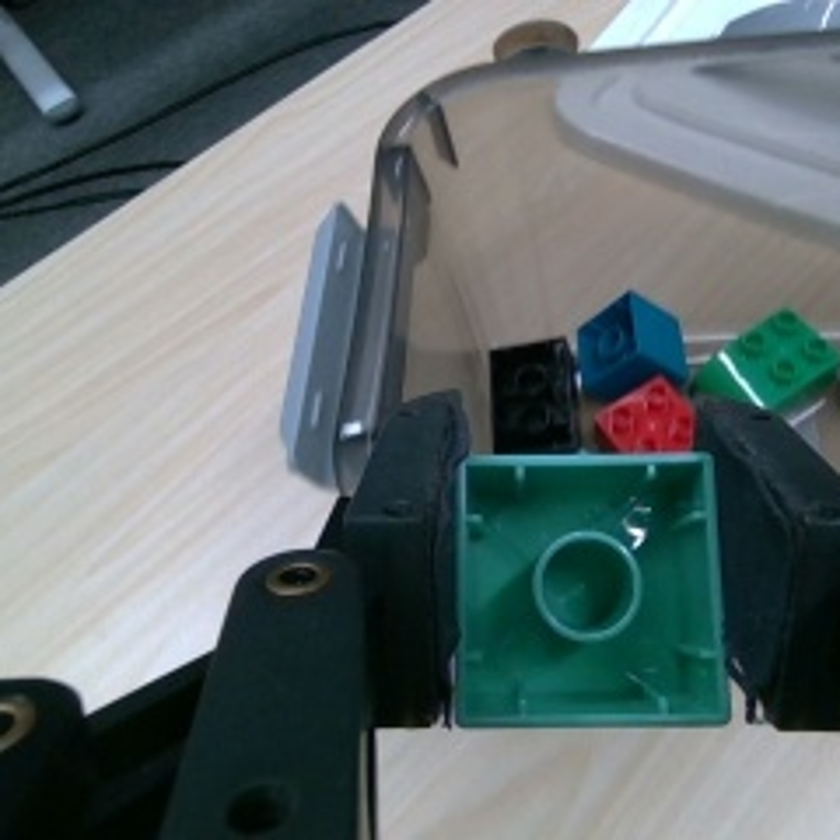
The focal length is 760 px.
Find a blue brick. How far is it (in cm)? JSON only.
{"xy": [638, 341], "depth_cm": 28.8}
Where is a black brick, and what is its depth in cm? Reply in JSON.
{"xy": [537, 393], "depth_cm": 29.2}
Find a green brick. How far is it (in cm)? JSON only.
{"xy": [596, 589], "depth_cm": 9.3}
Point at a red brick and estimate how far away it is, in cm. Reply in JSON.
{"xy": [645, 418], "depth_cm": 28.5}
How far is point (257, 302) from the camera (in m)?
0.365
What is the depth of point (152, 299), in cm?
37.4
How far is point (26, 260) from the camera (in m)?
1.302
